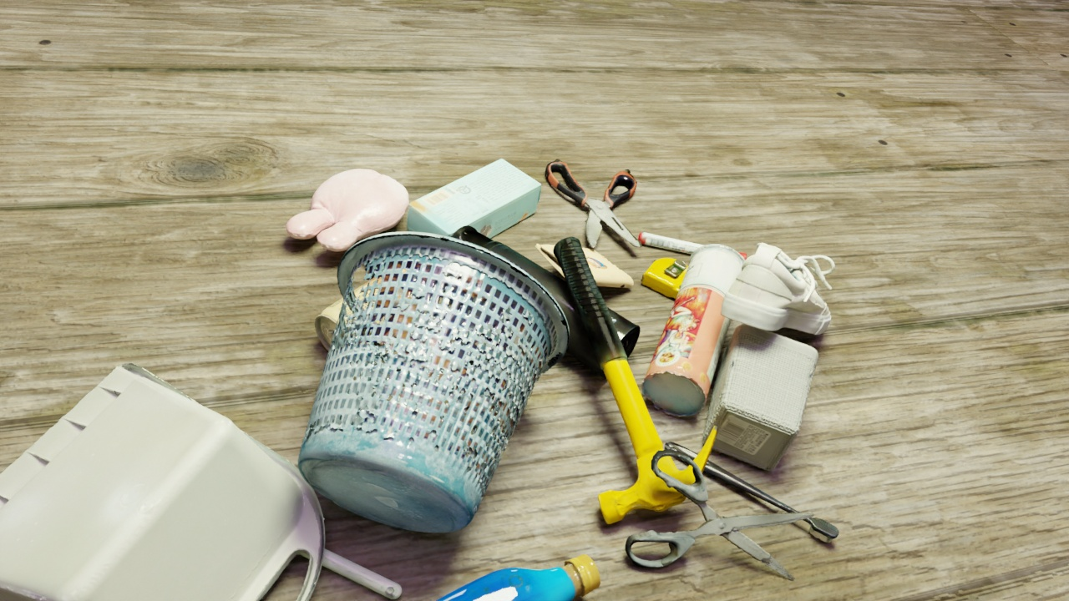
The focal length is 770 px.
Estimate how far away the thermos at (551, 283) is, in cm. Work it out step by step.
Edges: (452, 235), (630, 352)
Physical span across the view ≈ 24.3 cm
Apparent span = √((630 − 452)² + (352 − 235)²) = 213 px
Distance = focal length × physical span ÷ apparent span = 770 × 24.3 ÷ 213 = 87.8 cm
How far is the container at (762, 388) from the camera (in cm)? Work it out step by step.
Edges: (780, 334), (739, 460)
Physical span across the view ≈ 13.8 cm
Apparent span = √((780 − 739)² + (460 − 334)²) = 133 px
Distance = focal length × physical span ÷ apparent span = 770 × 13.8 ÷ 133 = 79.9 cm
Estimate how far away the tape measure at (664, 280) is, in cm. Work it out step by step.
Edges: (670, 257), (657, 292)
Physical span across the view ≈ 4.7 cm
Apparent span = √((670 − 657)² + (292 − 257)²) = 37 px
Distance = focal length × physical span ÷ apparent span = 770 × 4.7 ÷ 37 = 97.8 cm
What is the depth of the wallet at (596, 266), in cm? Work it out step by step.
Edges: (539, 252), (632, 279)
Physical span across the view ≈ 11.7 cm
Apparent span = √((632 − 539)² + (279 − 252)²) = 97 px
Distance = focal length × physical span ÷ apparent span = 770 × 11.7 ÷ 97 = 92.9 cm
